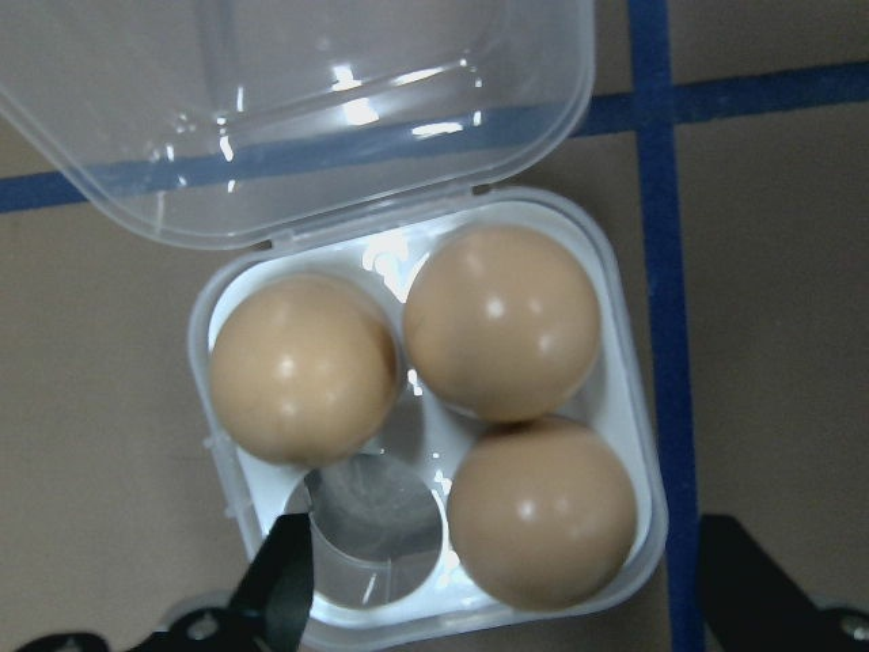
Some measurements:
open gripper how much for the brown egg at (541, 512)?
Around 0.039 m.

